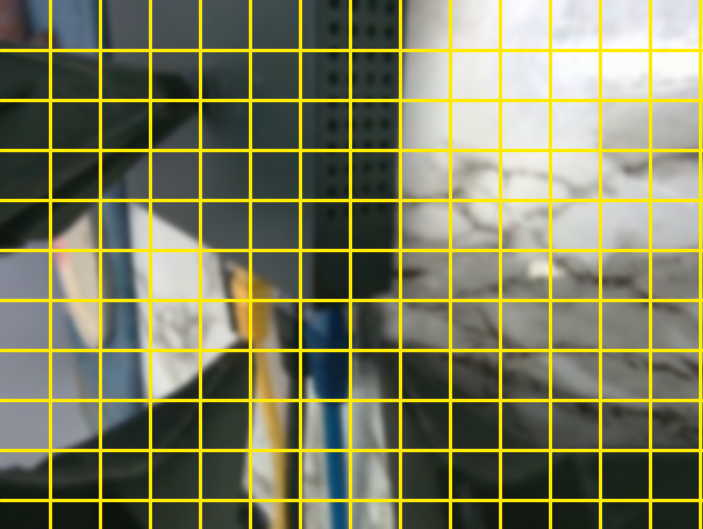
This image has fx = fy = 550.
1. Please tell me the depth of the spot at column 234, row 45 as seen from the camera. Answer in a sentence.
The depth at the spot at column 234, row 45 is 14.2 centimetres.
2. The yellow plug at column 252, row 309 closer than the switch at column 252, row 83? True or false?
false
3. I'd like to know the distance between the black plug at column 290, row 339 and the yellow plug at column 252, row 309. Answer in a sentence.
The straight-line distance between the black plug at column 290, row 339 and the yellow plug at column 252, row 309 is 2.7 centimetres.
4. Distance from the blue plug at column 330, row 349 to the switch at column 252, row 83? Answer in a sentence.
Going straight from the switch at column 252, row 83 to the blue plug at column 330, row 349 covers 7.2 centimetres.
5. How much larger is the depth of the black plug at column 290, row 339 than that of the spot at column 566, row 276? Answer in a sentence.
The additional distance from the camera to the black plug at column 290, row 339, beyond the spot at column 566, row 276, is 5.9 centimetres.
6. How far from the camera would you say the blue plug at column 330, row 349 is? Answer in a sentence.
The z-distance from the camera to the blue plug at column 330, row 349 is 14.8 centimetres.
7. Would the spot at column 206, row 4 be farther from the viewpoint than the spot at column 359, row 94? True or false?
true
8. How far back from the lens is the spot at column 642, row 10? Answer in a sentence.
Seen from the camera, the spot at column 642, row 10 lies at a depth of 8.7 centimetres.
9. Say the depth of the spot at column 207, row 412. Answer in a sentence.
The distance from the camera to the spot at column 207, row 412 is 9.4 centimetres.
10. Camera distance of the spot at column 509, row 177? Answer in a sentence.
Relative to the camera, the spot at column 509, row 177 sits at a depth of 11.2 centimetres.
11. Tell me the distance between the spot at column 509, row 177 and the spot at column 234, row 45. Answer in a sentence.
distance from the spot at column 509, row 177 to the spot at column 234, row 45 is roughly 7.9 centimetres
